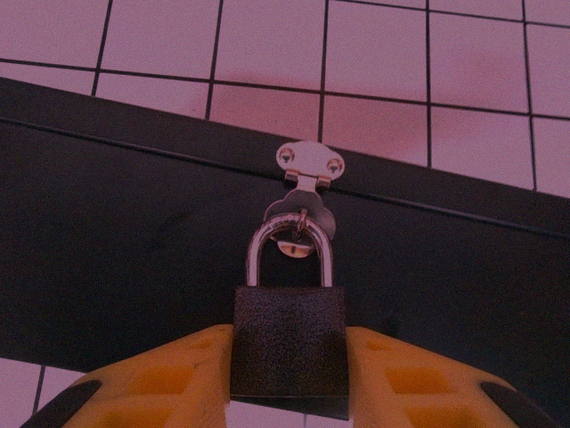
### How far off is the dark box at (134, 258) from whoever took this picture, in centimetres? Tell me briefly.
It's about 10.8 cm away.

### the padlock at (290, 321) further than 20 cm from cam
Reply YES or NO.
NO

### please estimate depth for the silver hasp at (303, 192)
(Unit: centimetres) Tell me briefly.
10.9 cm.

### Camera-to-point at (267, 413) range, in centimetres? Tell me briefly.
The depth is 26.9 cm.

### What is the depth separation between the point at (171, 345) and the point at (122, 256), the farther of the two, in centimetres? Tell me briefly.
2.8 cm farther.

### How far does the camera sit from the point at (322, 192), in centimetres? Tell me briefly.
Approximately 11.3 cm.

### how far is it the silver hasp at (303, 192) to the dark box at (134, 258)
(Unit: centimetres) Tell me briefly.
The distance is about 5.6 cm.

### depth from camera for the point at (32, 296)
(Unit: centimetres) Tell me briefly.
Roughly 10.5 cm.

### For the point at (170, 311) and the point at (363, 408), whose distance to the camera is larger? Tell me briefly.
the point at (170, 311)

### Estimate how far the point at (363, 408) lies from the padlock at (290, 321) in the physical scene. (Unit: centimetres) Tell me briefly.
Around 2.5 cm, point to point.

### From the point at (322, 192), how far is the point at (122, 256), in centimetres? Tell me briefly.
They're about 6.5 cm apart.

